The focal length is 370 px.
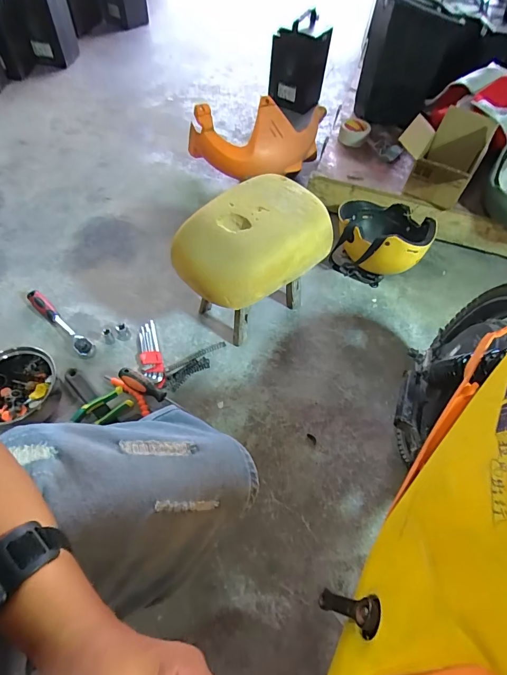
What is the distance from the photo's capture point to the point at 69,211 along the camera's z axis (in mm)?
1119

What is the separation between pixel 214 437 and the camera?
46.7 centimetres

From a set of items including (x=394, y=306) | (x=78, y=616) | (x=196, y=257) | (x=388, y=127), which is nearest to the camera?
(x=78, y=616)

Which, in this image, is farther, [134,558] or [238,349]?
[238,349]

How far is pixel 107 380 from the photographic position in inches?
31.53

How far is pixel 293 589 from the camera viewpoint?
63.3cm

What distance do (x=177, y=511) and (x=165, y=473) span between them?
42 mm

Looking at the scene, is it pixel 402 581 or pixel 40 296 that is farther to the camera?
pixel 40 296

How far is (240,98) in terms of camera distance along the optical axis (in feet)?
5.145

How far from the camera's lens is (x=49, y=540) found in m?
0.292

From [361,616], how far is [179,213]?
1.135 meters

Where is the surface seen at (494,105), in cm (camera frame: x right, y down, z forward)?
(69.1, -66.9, 105.5)

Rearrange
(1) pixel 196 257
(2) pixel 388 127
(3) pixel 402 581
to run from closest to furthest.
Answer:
1. (3) pixel 402 581
2. (1) pixel 196 257
3. (2) pixel 388 127

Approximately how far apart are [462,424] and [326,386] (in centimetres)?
45.9

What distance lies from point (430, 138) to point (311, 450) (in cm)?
94.0

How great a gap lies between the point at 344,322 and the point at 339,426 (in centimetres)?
28.2

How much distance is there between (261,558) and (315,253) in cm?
58.7

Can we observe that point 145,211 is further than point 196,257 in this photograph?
Yes

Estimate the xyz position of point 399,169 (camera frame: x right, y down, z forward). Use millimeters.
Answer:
(465, -536, 1170)

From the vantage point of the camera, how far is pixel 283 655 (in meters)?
0.585

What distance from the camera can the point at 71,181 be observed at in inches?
48.12

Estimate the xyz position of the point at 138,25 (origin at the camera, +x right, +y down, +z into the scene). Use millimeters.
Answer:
(-593, -1616, 1895)

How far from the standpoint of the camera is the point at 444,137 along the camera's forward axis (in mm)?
1101
